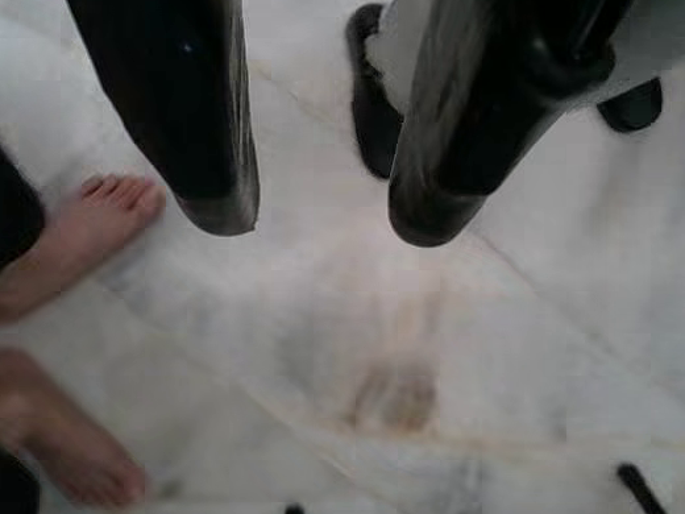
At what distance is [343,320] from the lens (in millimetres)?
627

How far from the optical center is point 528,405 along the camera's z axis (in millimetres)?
643

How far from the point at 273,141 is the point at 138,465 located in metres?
0.418

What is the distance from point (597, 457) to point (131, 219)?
2.061 feet

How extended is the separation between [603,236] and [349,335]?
32.9 centimetres

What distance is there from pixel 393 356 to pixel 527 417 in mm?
182

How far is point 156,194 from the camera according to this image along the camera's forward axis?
59.5 cm

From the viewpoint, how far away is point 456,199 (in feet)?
0.260

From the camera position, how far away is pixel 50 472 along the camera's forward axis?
1.867 ft

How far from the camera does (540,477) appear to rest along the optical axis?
64.6cm

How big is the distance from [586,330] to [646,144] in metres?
0.234

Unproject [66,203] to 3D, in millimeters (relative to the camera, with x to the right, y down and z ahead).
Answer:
(-321, -63, 596)

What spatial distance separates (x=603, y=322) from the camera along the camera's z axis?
0.649 m

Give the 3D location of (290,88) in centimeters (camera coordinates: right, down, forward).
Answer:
(-6.0, -19.7, 61.7)

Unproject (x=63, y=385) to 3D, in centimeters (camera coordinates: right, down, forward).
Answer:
(-33.1, 15.2, 60.0)

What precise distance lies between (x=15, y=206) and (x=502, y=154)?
429 mm

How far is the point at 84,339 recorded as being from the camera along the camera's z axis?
60.1 cm

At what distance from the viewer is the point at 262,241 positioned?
618 millimetres
